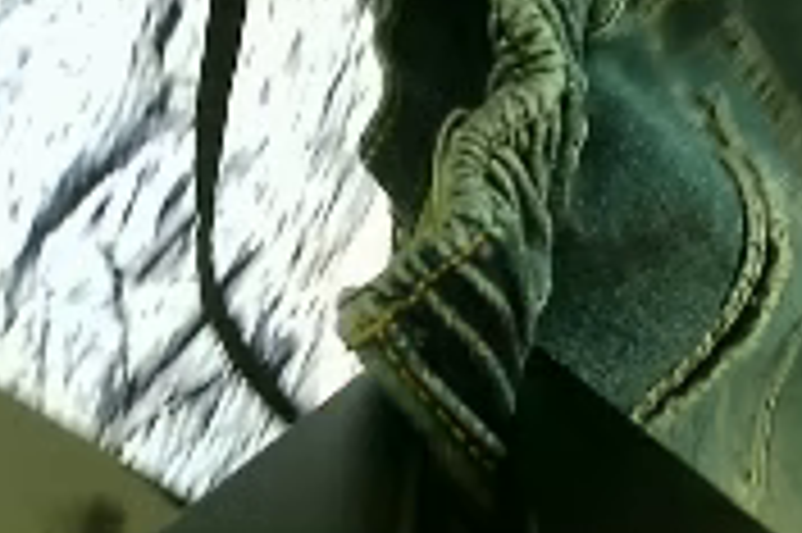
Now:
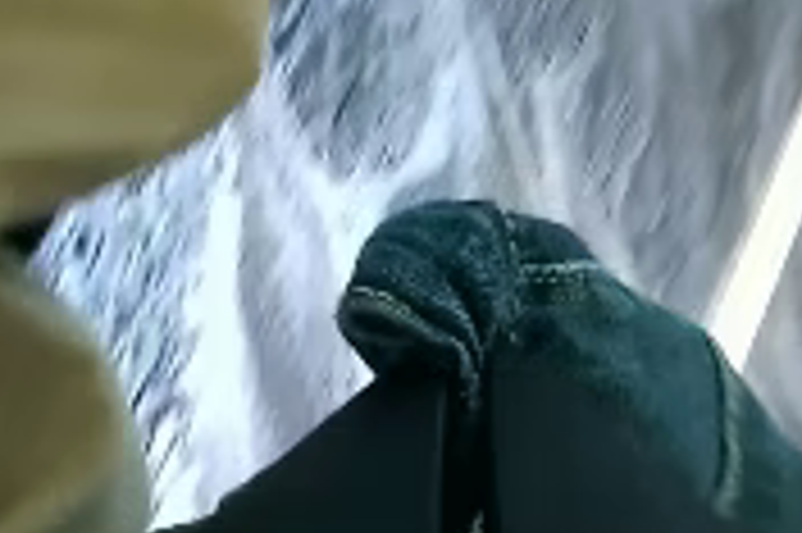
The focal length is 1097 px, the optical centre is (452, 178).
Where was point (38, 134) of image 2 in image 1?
out of view
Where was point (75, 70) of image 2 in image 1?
out of view
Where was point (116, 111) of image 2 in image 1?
out of view
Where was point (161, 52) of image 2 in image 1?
out of view
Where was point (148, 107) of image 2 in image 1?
out of view
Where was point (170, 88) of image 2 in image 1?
out of view
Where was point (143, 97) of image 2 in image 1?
out of view
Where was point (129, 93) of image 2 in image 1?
out of view
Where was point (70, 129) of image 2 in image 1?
out of view
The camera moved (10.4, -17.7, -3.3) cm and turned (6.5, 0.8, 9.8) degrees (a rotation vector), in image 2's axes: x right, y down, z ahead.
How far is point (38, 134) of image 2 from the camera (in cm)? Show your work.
Match in image 1: out of view, so can't triangulate
Estimated depth ≈ 26.0 cm
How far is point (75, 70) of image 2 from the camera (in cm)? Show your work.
Match in image 1: out of view, so can't triangulate
Estimated depth ≈ 26.6 cm
